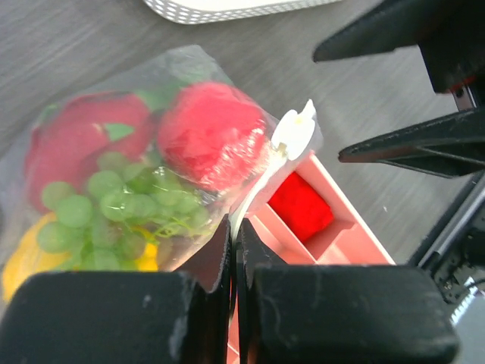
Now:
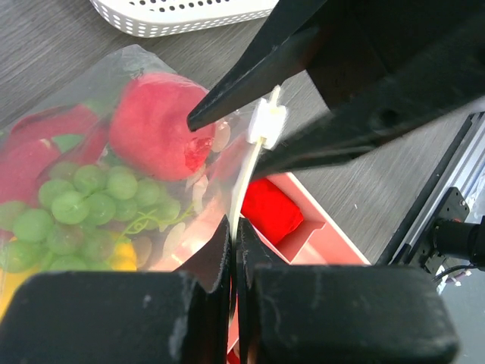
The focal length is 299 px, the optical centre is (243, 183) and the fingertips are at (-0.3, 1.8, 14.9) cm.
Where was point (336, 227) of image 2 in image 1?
[366, 227]
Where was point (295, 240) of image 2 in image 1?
[323, 239]
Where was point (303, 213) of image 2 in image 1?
[333, 212]
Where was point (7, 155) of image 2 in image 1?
[57, 131]
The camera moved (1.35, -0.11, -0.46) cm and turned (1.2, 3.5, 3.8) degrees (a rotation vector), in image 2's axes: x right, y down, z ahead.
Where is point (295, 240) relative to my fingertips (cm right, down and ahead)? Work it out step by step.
Match in image 1: (323, 239)
Lens distortion: small
With the camera's turn undone = (323, 239) rotated by (-1.2, -3.5, -3.8) degrees = (308, 240)
Shift in x = 308 - 295 = 13 px
Pixels from centre = 308 - 243 = 65 px
Depth = (focal length × move right - pixels from centre × move ahead) / shift = (299 × 1.35 - 65 × (-0.46)) / 13 = (403.65 - (-29.9)) / 13 = 433.55 / 13 = 33.4 cm
Right of the camera = (x - centre x) × depth / focal length = (295 - 243) × 33.4 / 299 = 5.8 cm
Down from the camera = (y - centre y) × depth / focal length = (240 - 183) × 33.4 / 299 = 6.4 cm
From the fingertips = (right, down, depth) - fingertips = (5.8, 6.4, 33.4) - (-0.3, 1.8, 14.9) = (6.1, 4.6, 18.5) cm
Is that point where the fingertips would close? no
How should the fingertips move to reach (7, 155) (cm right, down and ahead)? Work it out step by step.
Match in image 1: (57, 131)
Lens distortion: too large to triangulate
Estimated depth ≈ 24.6 cm
Right of the camera ≈ -19.7 cm
Down from the camera ≈ -2.4 cm
From the fingertips = (right, down, depth) - fingertips = (-19.7, -2.4, 24.6) - (-0.3, 1.8, 14.9) = (-19.4, -4.2, 9.7) cm
Is that point where the fingertips would close? no
